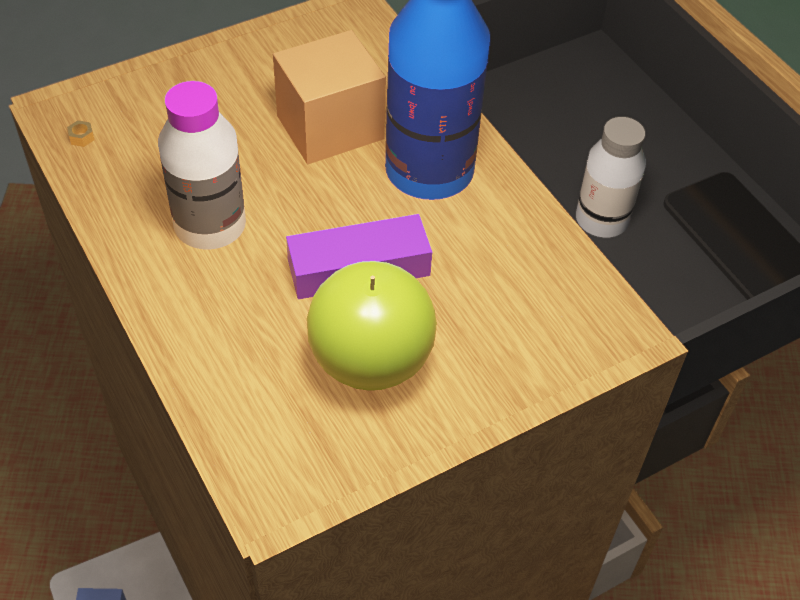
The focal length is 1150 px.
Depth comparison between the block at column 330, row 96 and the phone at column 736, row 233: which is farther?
Probably the phone.
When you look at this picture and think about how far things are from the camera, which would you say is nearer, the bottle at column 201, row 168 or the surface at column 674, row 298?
The bottle at column 201, row 168 is in front.
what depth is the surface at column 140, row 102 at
I'd say 821 millimeters.
